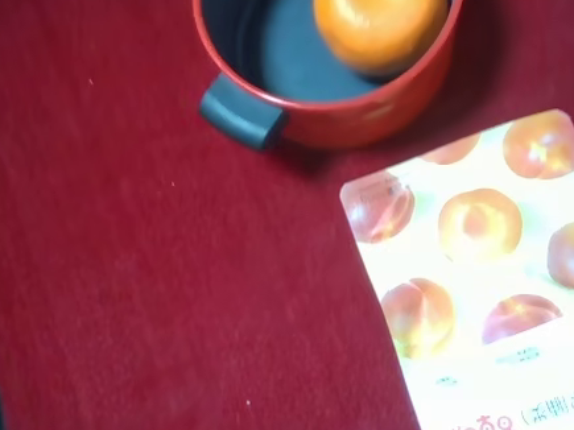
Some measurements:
camera to point x=503, y=52 distance pls
I need it in inches.
Answer: 18.7
camera to point x=383, y=164 distance pls
I need it in inches.
Answer: 18.5
camera to point x=422, y=395 distance pls
I need it in inches.
Answer: 16.7
camera to point x=7, y=339 distance pls
I need it in inches.
Answer: 18.9
camera to point x=326, y=230 distance pls
I need it in inches.
Answer: 18.3
camera to point x=120, y=381 distance pls
I need it in inches.
Answer: 18.1
Find out if point x=259, y=184 is farther than 9 inches from the camera
Return a boolean.
Answer: true
need distance point x=503, y=52 to point x=120, y=381
I need it in inches.
Answer: 11.6
